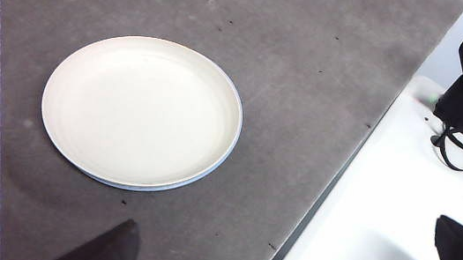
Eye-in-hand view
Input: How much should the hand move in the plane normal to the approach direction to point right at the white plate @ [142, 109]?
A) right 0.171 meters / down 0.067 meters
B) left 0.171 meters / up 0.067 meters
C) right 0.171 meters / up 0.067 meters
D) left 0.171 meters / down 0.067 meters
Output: D) left 0.171 meters / down 0.067 meters
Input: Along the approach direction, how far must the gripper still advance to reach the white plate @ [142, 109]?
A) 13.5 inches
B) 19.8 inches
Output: A) 13.5 inches
